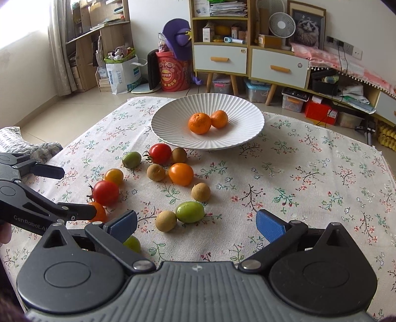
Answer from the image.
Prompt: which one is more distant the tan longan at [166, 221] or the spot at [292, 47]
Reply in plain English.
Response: the spot at [292, 47]

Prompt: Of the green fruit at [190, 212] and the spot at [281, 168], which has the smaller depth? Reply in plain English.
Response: It looks like the green fruit at [190, 212] is nearer.

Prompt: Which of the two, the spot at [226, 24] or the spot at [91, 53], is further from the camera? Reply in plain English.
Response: I'd go with the spot at [91, 53].

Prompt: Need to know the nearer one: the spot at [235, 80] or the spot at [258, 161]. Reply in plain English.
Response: Pretty sure it's the spot at [258, 161].

